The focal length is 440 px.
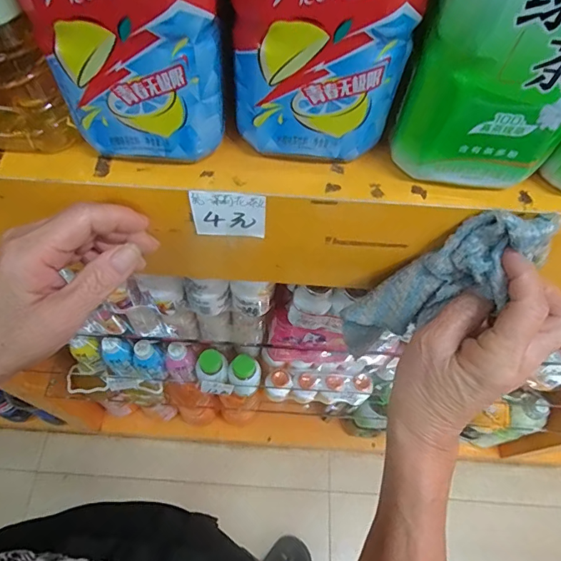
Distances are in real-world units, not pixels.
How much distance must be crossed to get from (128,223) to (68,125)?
6.8 centimetres

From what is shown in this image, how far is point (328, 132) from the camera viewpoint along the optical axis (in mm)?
259

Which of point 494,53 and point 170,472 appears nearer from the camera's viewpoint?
point 494,53

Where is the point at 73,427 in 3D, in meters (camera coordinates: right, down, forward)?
(-0.564, 0.401, 1.195)

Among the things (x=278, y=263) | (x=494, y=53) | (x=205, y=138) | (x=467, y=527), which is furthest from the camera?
(x=467, y=527)

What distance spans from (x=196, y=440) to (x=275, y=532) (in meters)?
0.319

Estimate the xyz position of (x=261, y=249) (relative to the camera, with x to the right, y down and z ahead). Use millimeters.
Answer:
(-15, -24, 337)

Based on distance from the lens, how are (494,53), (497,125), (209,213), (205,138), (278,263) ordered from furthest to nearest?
(278,263)
(209,213)
(205,138)
(497,125)
(494,53)

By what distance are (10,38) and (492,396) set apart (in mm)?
321

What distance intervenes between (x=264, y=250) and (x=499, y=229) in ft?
0.520

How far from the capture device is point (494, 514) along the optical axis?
4.052 ft

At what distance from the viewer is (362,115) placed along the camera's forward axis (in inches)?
9.72

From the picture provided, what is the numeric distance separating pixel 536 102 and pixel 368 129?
83 millimetres

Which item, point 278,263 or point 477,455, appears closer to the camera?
point 278,263

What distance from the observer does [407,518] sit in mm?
283

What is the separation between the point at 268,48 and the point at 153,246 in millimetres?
151

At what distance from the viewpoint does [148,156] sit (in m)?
0.267

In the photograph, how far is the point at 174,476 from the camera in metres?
1.245

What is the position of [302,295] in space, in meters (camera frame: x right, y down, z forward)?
(0.024, 0.016, 0.481)

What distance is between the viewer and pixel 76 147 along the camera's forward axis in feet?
0.910

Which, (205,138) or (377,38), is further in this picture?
(205,138)

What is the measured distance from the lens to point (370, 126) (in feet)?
0.847

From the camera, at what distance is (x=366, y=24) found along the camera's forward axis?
20.1 cm
